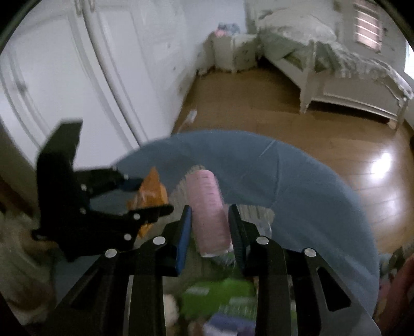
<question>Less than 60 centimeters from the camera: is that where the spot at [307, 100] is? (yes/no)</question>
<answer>No</answer>
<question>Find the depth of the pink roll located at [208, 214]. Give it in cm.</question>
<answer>11.9 centimeters</answer>
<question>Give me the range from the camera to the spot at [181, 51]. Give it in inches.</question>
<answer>51.9 inches</answer>
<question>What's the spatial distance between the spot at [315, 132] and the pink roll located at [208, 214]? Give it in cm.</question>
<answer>132.7 centimeters</answer>
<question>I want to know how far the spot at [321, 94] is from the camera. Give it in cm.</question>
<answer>101.2 centimeters</answer>
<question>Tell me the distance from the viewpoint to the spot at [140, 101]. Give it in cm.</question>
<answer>74.4 centimeters</answer>
